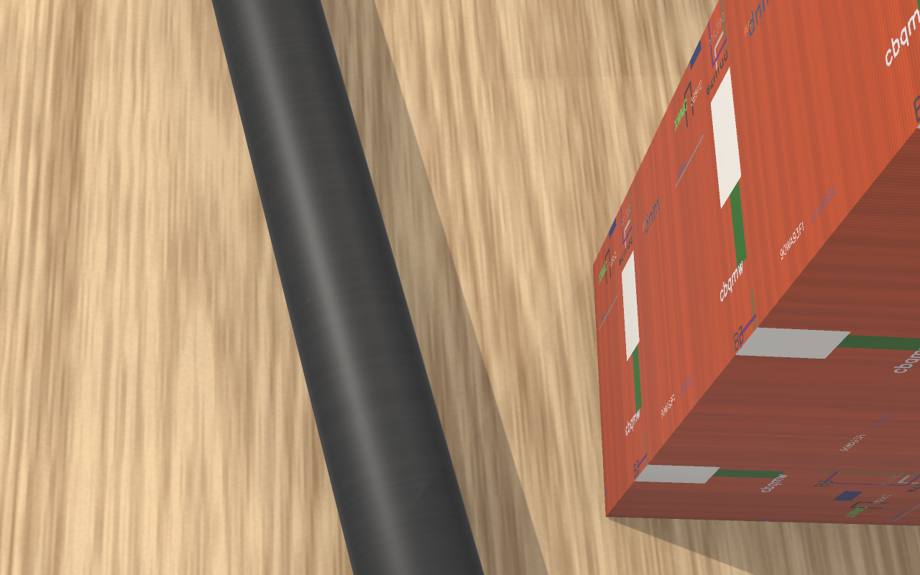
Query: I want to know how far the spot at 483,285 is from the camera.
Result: 310 mm
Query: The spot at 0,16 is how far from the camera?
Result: 325 mm
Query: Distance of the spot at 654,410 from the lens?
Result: 253 mm
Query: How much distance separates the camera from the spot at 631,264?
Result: 277 mm
